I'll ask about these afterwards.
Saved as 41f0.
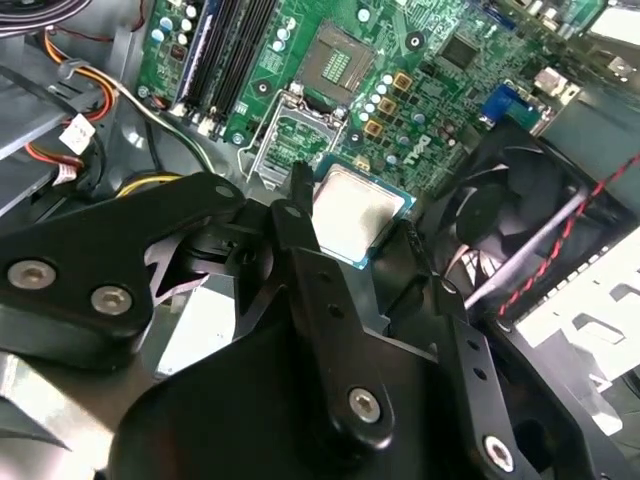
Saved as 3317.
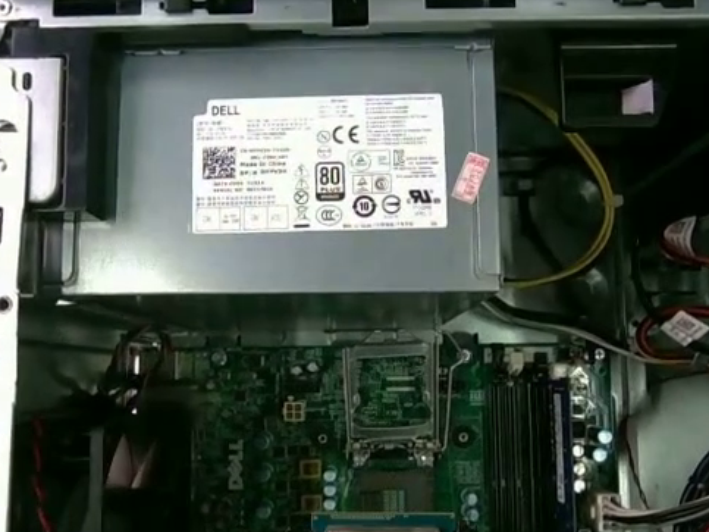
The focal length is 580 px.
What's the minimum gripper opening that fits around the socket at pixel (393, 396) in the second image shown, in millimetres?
48 mm
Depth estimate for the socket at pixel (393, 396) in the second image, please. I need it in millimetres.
313 mm
